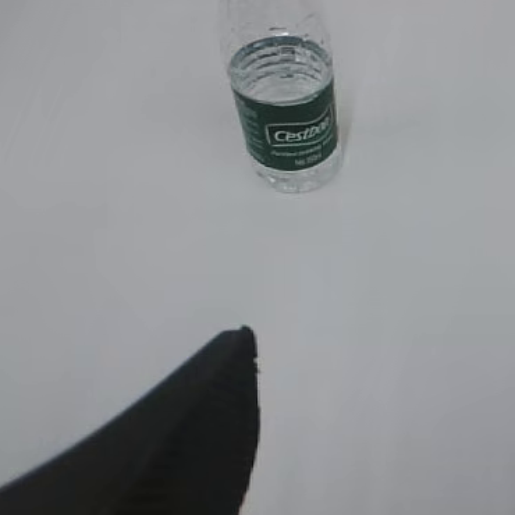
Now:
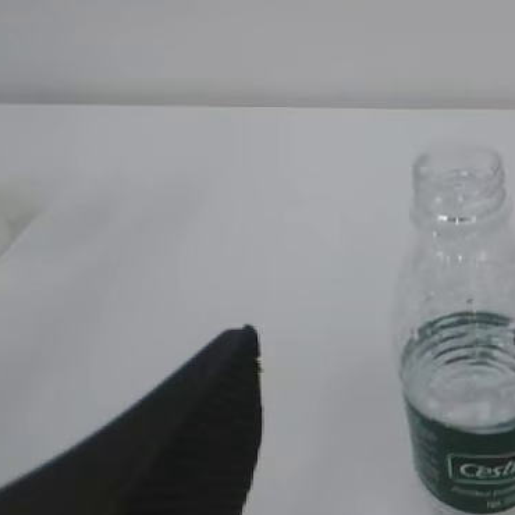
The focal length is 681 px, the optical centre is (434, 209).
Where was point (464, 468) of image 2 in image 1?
[277, 135]
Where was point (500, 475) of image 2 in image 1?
[301, 139]
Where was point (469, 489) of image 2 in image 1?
[282, 151]
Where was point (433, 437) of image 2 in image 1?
[255, 115]
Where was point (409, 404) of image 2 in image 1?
[236, 92]
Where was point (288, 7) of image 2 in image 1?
out of view
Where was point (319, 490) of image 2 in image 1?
[176, 176]
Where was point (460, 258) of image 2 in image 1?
out of view
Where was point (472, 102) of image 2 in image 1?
out of view
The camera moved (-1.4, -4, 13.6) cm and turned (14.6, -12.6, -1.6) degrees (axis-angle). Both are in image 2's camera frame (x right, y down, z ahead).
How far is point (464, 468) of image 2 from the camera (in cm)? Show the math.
Match in image 1: (277, 135)
Lens distortion: small
With the camera's turn undone = (277, 135) rotated by (-14.6, 12.6, 1.6) degrees = (430, 308)
Parallax in y = 308 - 468 = -160 px
Pixels from centre = 308 - 209 = 99 px
Depth = (focal length · move down - pixels from centre · move ahead) / parallax = (681 · (-4) - 99 · 13.6) / (-160) = (-2724 - 1346.4) / (-160) = -4070.4 / (-160) = 25.4 cm
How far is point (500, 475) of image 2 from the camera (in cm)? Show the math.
Match in image 1: (301, 139)
Lens distortion: small
With the camera's turn undone = (301, 139) rotated by (-14.6, 12.6, 1.6) degrees = (452, 312)
Parallax in y = 312 - 475 = -163 px
Pixels from centre = 312 - 209 = 103 px
Depth = (focal length · move down - pixels from centre · move ahead) / parallax = (681 · (-4) - 103 · 13.6) / (-163) = (-2724 - 1400.8) / (-163) = -4124.8 / (-163) = 25.3 cm
